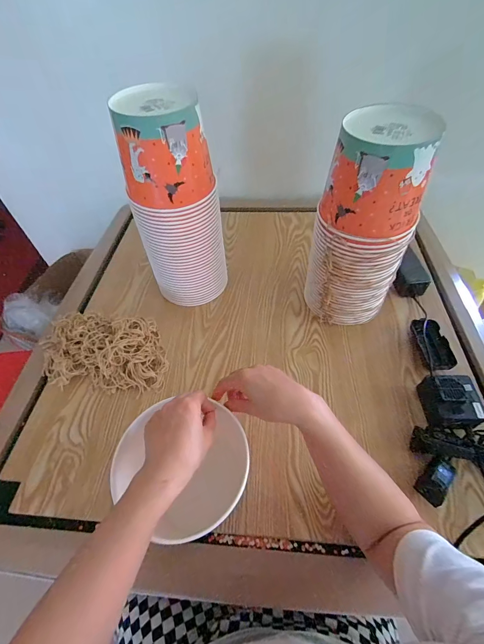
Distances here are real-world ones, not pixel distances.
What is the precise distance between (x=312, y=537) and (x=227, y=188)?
93.8 centimetres

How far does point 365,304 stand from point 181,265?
373mm

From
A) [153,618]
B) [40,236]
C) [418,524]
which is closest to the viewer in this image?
[418,524]

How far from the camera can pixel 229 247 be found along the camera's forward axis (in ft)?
2.700

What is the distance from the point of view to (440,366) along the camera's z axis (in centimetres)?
54.6

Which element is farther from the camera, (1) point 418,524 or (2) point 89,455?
(2) point 89,455

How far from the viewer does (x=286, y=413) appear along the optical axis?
1.166ft

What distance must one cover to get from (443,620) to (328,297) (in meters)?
0.447

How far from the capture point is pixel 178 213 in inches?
20.34

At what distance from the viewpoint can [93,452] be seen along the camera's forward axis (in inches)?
19.89

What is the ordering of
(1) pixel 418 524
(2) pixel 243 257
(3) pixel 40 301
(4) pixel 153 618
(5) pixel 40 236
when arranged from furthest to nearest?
1. (5) pixel 40 236
2. (3) pixel 40 301
3. (2) pixel 243 257
4. (4) pixel 153 618
5. (1) pixel 418 524

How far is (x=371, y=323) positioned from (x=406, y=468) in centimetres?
28.4

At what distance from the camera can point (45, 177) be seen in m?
1.080

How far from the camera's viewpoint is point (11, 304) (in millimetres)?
956

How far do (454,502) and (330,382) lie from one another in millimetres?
240

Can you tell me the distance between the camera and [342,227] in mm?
479

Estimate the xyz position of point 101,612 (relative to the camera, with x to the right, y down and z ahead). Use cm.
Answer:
(-11.7, 24.1, 25.2)

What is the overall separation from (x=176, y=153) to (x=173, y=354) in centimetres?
35.6

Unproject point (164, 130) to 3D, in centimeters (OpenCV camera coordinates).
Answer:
(-10.8, -26.7, 42.4)

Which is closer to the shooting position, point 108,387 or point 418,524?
point 418,524

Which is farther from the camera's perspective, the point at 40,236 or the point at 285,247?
the point at 40,236

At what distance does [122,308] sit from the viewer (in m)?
0.683

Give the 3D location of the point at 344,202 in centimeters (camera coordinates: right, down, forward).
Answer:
(15.4, -17.9, 45.4)
